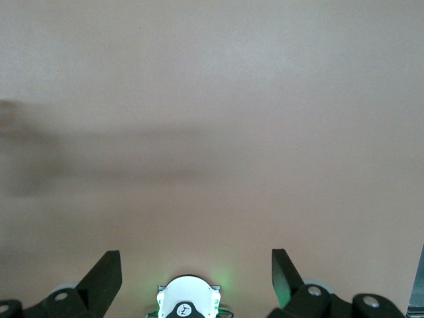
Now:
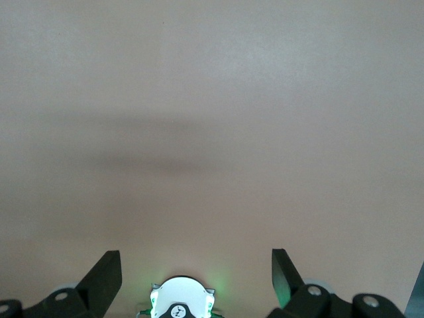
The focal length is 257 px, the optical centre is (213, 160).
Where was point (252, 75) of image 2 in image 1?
[232, 69]
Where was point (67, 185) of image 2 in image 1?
[65, 195]
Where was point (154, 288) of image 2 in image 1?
[159, 290]
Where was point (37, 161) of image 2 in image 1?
[33, 175]
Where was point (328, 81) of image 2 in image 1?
[308, 67]
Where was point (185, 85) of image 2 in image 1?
[168, 86]
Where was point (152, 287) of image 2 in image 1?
[157, 289]
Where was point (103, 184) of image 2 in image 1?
[99, 191]
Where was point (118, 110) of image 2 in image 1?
[106, 117]
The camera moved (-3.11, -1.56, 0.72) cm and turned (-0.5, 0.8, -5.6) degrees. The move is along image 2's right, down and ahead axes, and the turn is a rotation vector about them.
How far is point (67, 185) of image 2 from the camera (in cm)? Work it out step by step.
Same point in image 1: (65, 195)
Lens distortion: small
Without the rotation = (65, 195) rotated by (0.5, -0.8, 5.6) degrees = (58, 178)
Parallax in x = 58 - 67 = -9 px, too small to triangulate
Depth by eye ≈ 67.6 cm
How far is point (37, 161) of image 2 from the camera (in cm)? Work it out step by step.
Same point in image 1: (33, 175)
Lens distortion: small
Without the rotation = (33, 175) rotated by (0.5, -0.8, 5.6) degrees = (27, 155)
Parallax in x = 27 - 37 = -10 px
Pixels from centre = 27 - 213 = -186 px
Depth = (focal length × move right - pixels from centre × move ahead) / parallax = (257 × (-3.11) - (-186) × 0.72) / (-10) = (-799.27 - (-133.92)) / (-10) = -665.35 / (-10) = 66.5 cm
